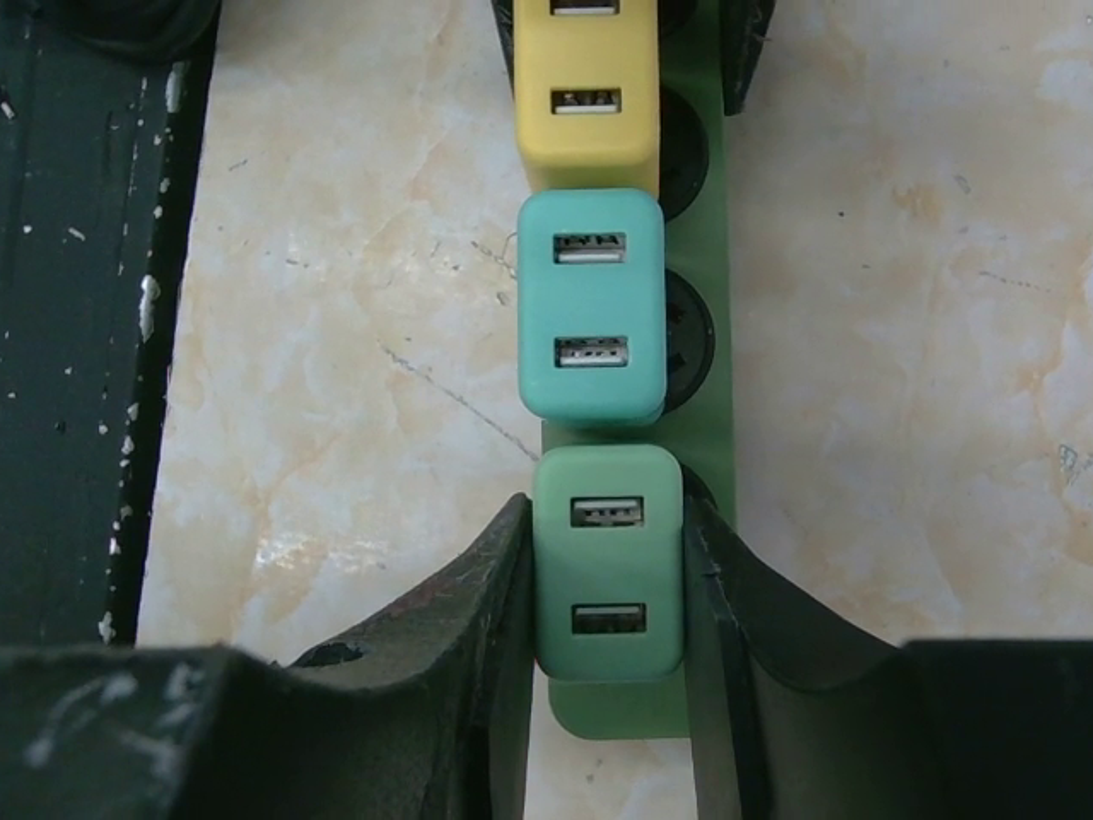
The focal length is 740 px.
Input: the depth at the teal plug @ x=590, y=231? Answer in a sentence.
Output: Judging by eye, the teal plug @ x=590, y=231 is 13 cm from the camera.
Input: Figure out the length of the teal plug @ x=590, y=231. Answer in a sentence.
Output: In real life, the teal plug @ x=590, y=231 is about 4 cm long.
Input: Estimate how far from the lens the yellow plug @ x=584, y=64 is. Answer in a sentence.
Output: In this image, the depth of the yellow plug @ x=584, y=64 is roughly 13 cm.
